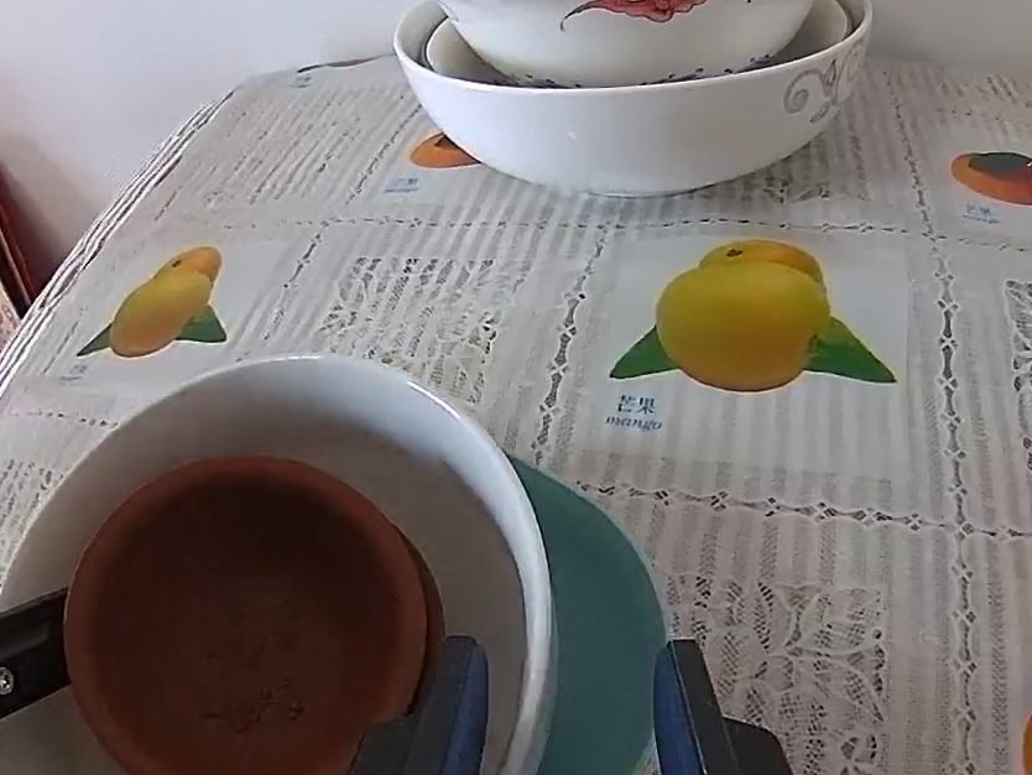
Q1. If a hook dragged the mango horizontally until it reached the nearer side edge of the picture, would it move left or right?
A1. Right.

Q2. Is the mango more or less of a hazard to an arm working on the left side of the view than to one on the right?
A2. Less.

